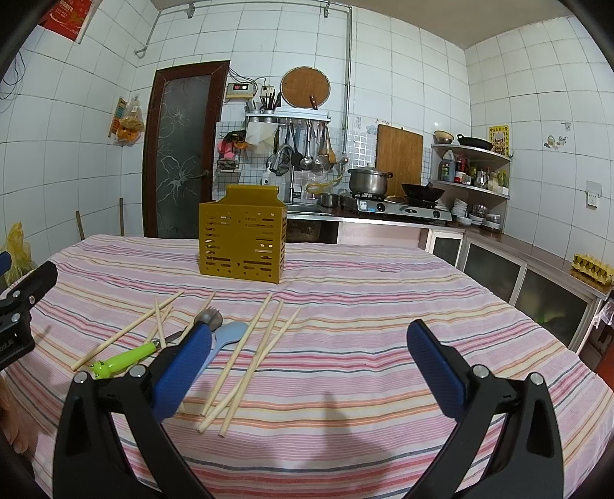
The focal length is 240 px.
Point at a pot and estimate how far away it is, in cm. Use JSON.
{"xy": [365, 180], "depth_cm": 135.1}
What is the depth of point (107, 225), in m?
1.34
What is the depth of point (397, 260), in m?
0.55
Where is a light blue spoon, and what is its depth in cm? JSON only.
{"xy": [229, 333], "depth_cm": 25.2}
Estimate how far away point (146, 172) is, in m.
1.50
